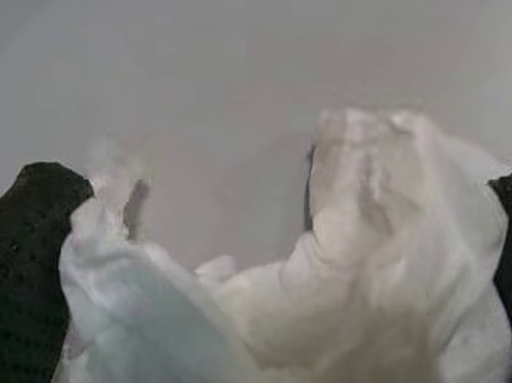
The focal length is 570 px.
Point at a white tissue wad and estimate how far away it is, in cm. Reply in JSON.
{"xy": [300, 375], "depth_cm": 7.2}
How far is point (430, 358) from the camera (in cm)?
7.4
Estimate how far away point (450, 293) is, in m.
0.078
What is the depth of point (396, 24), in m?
0.134
